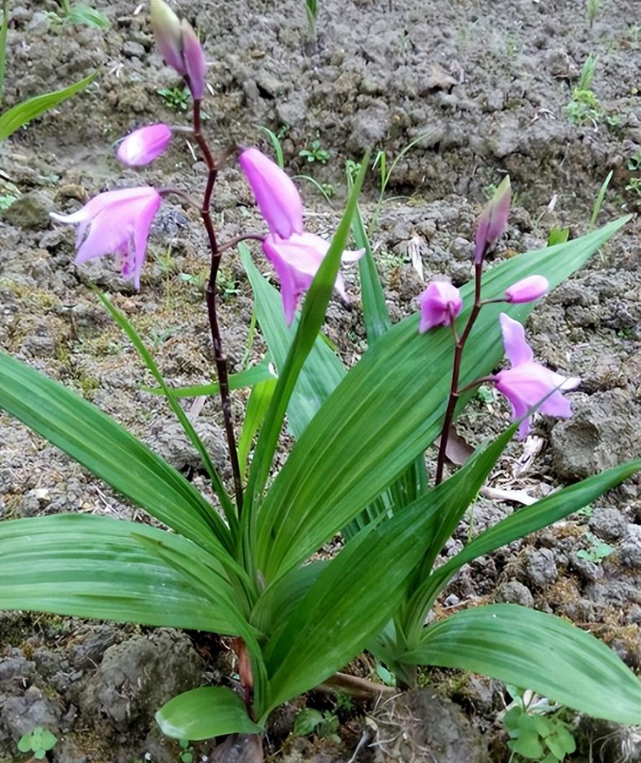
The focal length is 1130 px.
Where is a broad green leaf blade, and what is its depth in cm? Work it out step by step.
Position in the image: (389, 412)
Edges: (258, 550), (626, 217)
Size in pixels = sqrt((626 - 258)**2 + (550 - 217)**2) = 496 px
True size ~ 27.7 cm
Depth = focal length * true size / size in pixels = 1130 * 27.7 / 496 = 63.1 cm
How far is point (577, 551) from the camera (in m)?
0.797
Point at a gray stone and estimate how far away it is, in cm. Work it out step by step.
Position in the image: (141, 678)
Edges: (83, 713), (193, 648)
Size in pixels = sqrt((193 - 83)**2 + (713 - 648)**2) = 128 px
True size ~ 7.6 cm
Depth = focal length * true size / size in pixels = 1130 * 7.6 / 128 = 67.1 cm
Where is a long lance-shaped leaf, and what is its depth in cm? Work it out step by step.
Position in the image: (298, 351)
Edges: (243, 519), (365, 159)
Size in pixels = sqrt((365 - 243)**2 + (519 - 159)**2) = 380 px
True size ~ 19.3 cm
Depth = focal length * true size / size in pixels = 1130 * 19.3 / 380 = 57.4 cm
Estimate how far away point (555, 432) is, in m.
0.903
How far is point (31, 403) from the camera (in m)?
0.603
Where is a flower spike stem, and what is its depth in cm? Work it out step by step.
Position in the image: (212, 300)
Edges: (196, 99), (240, 517)
Size in pixels = sqrt((240 - 196)**2 + (517 - 99)**2) = 420 px
True size ~ 21.1 cm
Depth = focal length * true size / size in pixels = 1130 * 21.1 / 420 = 56.8 cm
